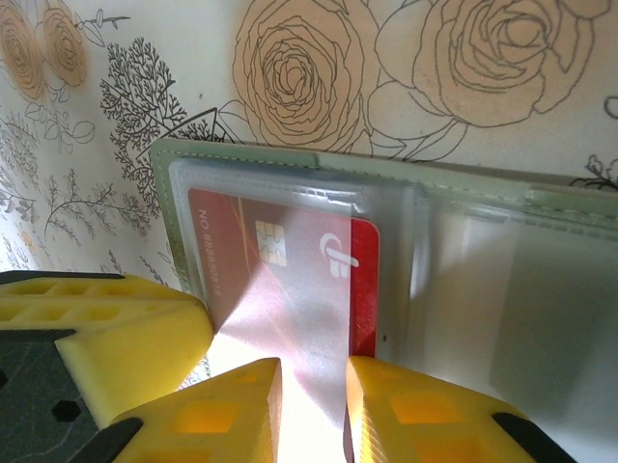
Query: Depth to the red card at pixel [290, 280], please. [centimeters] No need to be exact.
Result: The camera is 10 cm from the red card at pixel [290, 280].
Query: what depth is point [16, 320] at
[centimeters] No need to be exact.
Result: About 9 cm from the camera.
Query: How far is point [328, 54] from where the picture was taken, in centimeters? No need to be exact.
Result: Depth: 8 cm.
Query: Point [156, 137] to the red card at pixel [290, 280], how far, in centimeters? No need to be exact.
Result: Approximately 7 cm.
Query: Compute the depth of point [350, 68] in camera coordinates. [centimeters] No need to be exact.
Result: Its depth is about 8 cm.
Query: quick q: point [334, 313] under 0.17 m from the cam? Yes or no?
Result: yes
